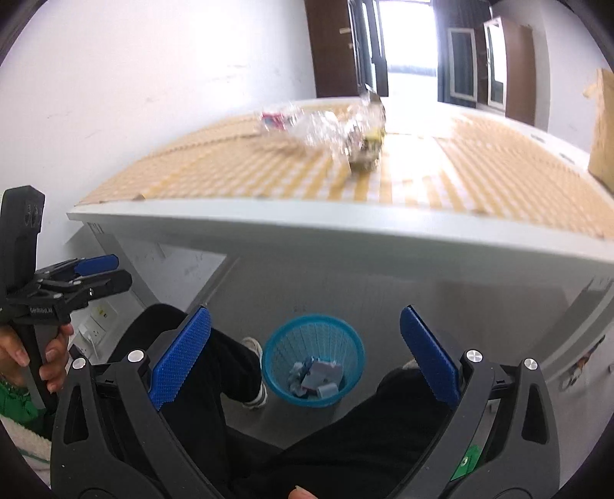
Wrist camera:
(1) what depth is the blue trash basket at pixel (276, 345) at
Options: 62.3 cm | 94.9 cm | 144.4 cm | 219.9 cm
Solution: 62.3 cm
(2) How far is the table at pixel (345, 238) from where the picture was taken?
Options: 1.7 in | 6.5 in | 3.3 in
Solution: 6.5 in
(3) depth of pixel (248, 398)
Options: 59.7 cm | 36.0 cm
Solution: 59.7 cm
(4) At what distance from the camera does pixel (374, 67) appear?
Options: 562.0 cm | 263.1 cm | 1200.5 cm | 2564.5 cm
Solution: 263.1 cm
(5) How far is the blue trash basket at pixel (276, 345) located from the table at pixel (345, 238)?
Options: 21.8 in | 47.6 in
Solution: 21.8 in
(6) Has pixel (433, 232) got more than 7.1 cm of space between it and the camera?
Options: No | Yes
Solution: Yes
